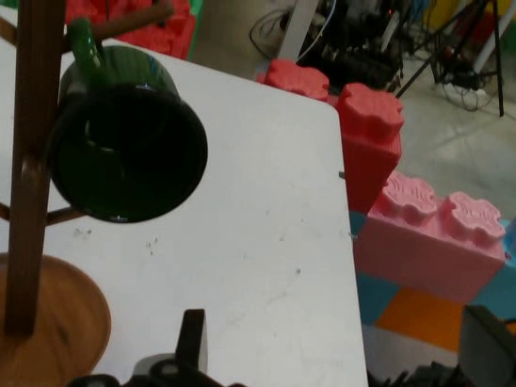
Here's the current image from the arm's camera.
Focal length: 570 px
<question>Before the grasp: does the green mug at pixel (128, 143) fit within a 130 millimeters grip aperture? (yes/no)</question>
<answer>yes</answer>
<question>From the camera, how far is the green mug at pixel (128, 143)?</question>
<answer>40.4 centimeters</answer>
